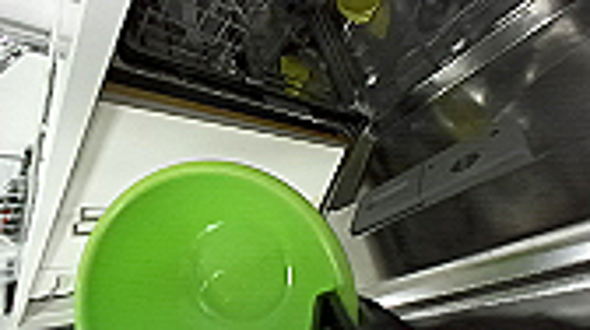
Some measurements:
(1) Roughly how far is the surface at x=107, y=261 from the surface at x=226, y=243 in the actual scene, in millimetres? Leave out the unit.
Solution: 62
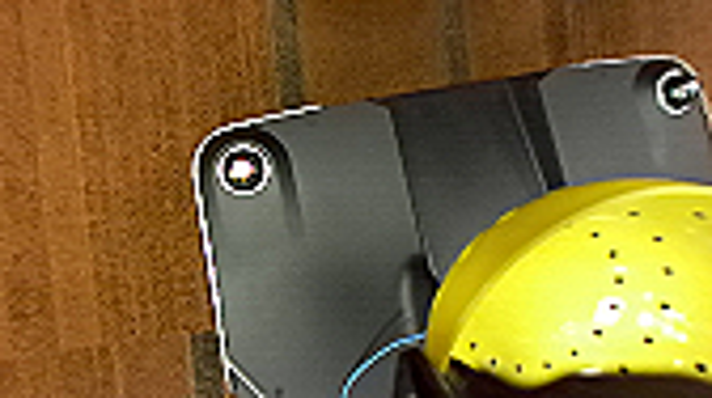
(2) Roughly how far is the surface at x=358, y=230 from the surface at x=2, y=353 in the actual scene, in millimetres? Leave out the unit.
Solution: 639
